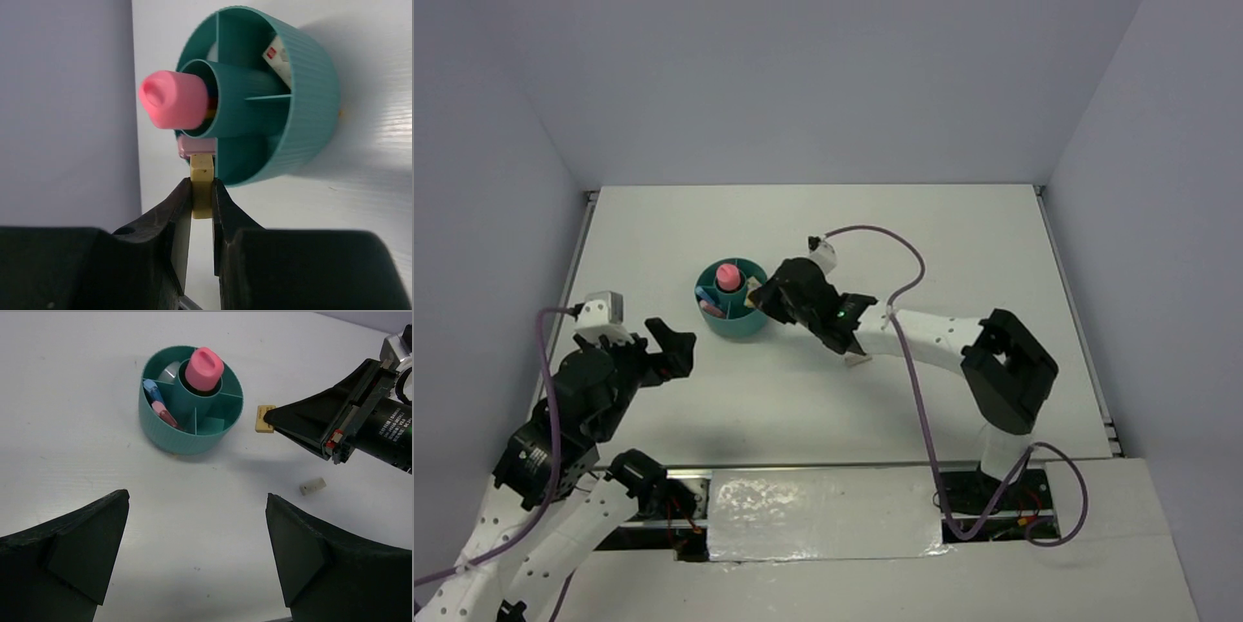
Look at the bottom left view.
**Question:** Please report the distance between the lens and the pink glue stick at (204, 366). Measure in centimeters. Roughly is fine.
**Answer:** 30 centimeters

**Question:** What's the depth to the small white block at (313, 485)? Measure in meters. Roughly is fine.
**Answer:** 0.47 meters

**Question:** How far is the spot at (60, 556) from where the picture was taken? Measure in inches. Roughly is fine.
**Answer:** 3 inches

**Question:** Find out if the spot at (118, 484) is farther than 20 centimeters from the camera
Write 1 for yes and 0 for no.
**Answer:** 1

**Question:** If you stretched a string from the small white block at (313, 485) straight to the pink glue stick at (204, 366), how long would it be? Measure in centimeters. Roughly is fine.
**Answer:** 30 centimeters

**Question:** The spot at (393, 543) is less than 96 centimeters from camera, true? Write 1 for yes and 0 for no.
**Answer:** 1

